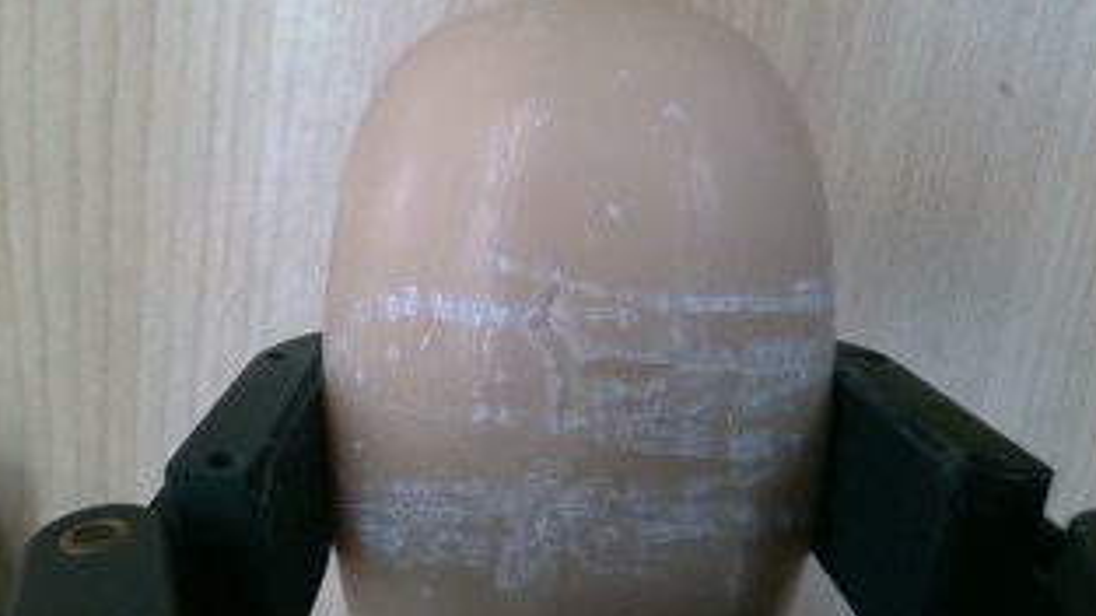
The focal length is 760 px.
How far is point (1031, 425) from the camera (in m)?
0.129
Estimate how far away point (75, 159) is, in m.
0.130
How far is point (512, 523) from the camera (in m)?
0.072
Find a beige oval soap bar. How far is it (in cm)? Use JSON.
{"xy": [579, 379], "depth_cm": 6.9}
